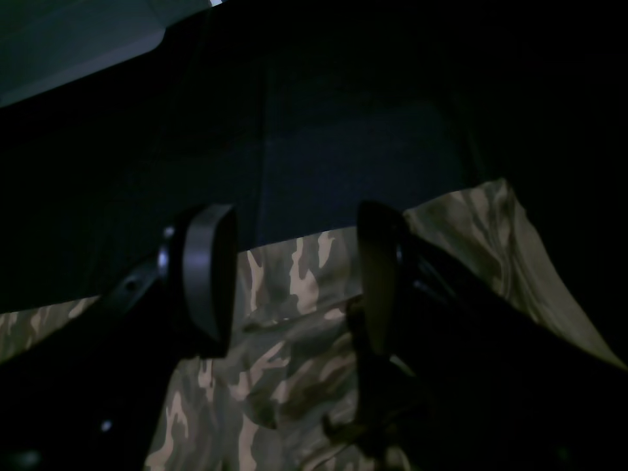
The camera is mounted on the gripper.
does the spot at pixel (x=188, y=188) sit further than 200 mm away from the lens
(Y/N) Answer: Y
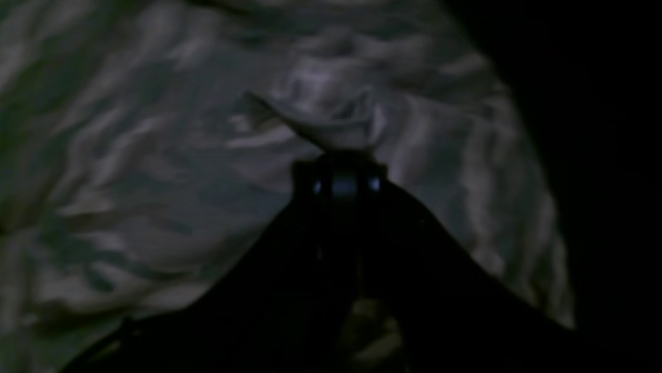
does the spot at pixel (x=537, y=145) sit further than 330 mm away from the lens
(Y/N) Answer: N
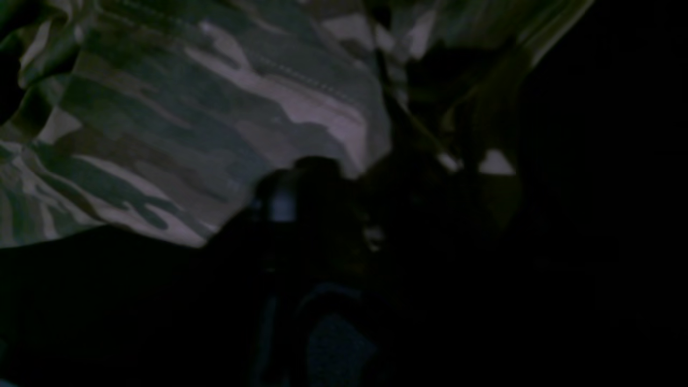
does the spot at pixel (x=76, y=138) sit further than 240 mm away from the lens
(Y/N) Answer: N
